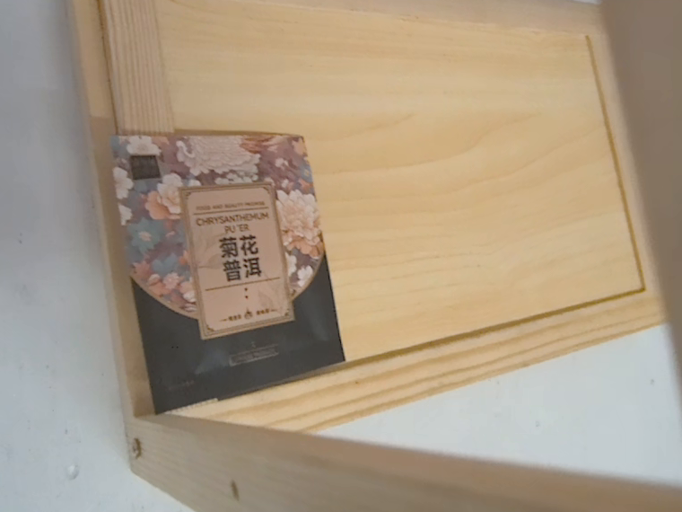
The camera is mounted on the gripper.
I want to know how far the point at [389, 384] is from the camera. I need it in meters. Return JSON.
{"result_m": 0.262}
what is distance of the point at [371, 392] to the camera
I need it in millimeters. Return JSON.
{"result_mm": 257}
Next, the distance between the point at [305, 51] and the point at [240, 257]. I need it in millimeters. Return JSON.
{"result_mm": 100}
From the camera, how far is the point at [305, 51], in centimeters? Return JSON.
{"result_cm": 27.3}
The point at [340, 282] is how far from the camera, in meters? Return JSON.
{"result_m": 0.262}
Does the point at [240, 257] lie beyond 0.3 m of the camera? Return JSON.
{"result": false}
